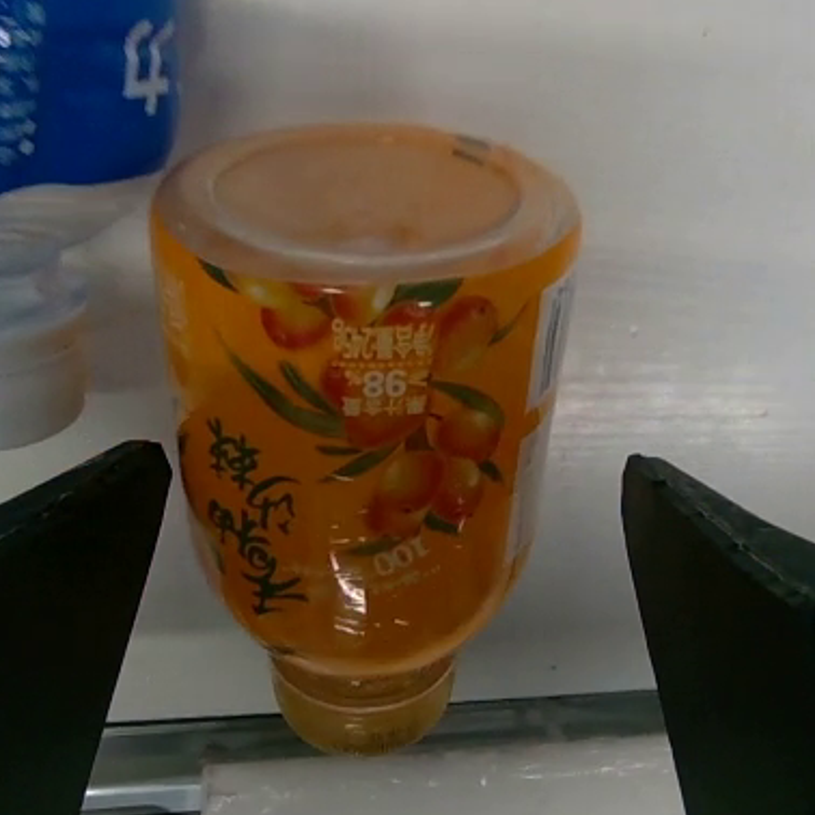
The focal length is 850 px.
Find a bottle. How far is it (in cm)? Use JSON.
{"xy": [367, 287], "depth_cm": 10.5}
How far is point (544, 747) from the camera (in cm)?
22.7
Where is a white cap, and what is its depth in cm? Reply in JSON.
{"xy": [3, 387], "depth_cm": 13.3}
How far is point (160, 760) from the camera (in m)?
0.204
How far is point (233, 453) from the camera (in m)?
0.119
